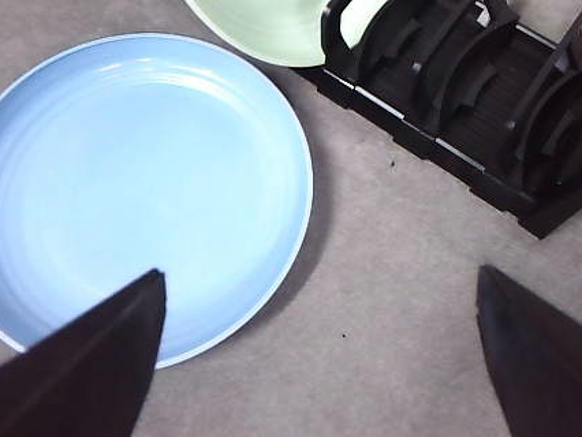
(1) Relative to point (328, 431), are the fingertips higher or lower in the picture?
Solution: Higher.
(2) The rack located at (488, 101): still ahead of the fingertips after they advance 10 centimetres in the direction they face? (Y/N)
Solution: Y.
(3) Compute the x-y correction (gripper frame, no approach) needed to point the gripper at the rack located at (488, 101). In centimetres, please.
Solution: 11 centimetres to the right, then 5 centimetres down.
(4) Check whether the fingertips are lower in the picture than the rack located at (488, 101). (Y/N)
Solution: Y.
